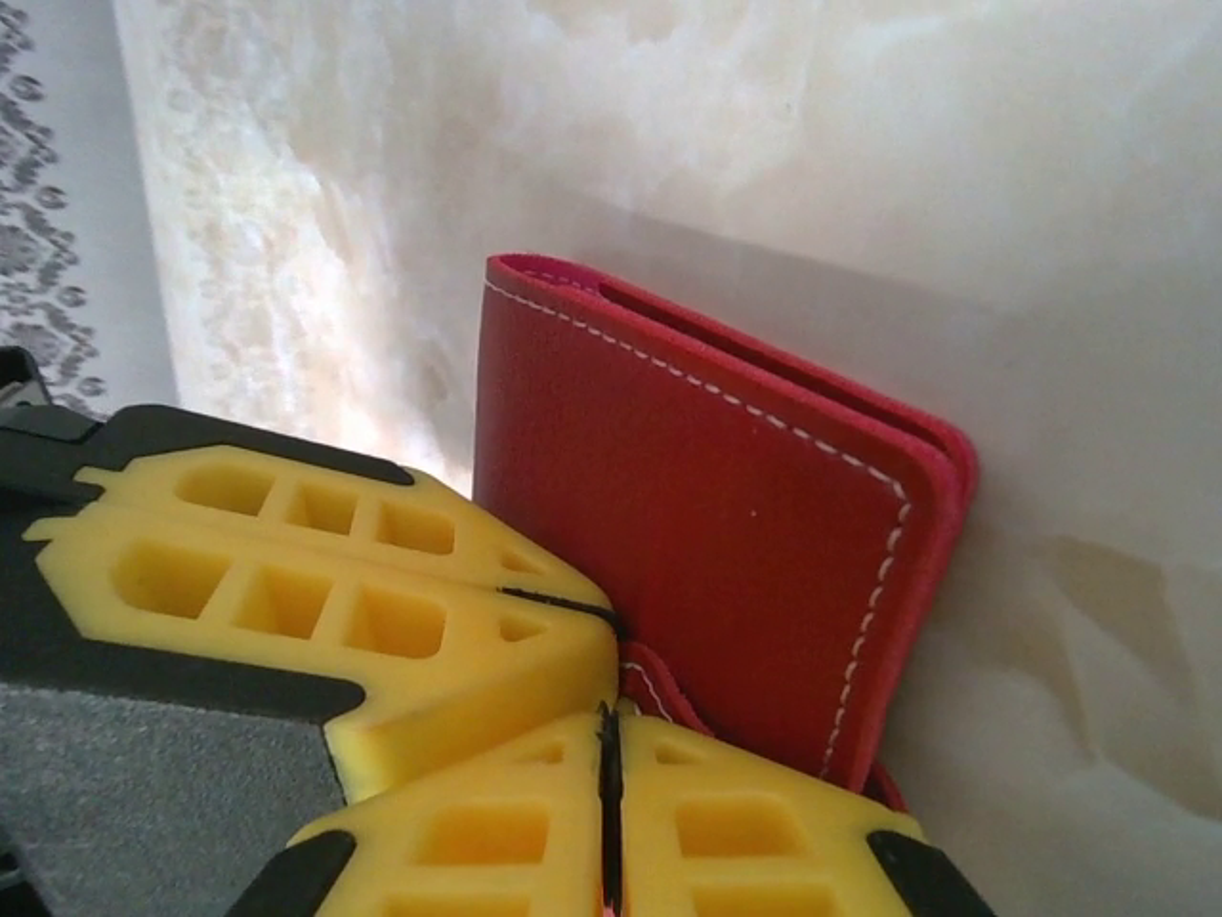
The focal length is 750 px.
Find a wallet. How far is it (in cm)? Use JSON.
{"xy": [766, 511], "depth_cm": 7.5}
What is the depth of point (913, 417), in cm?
7.4
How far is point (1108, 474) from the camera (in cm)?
6.3
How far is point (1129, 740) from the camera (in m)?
0.07
